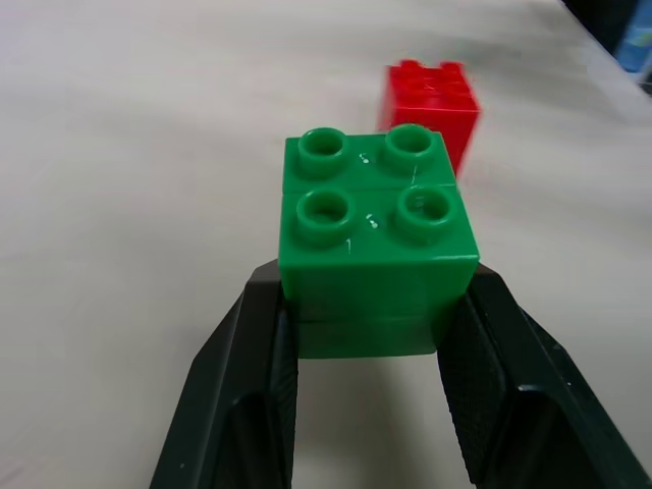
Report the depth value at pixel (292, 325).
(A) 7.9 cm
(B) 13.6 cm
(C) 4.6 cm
(A) 7.9 cm
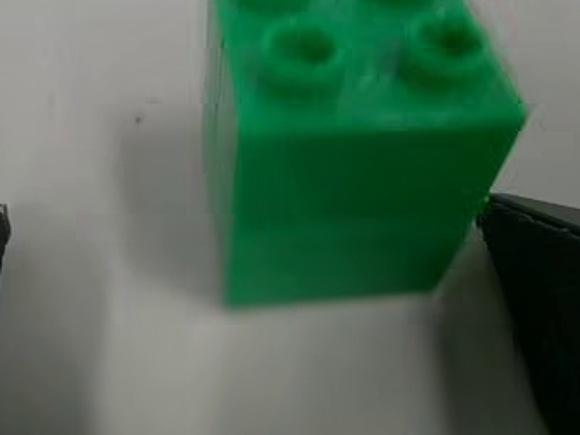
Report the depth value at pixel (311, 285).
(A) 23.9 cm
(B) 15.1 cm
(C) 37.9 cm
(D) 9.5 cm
(D) 9.5 cm
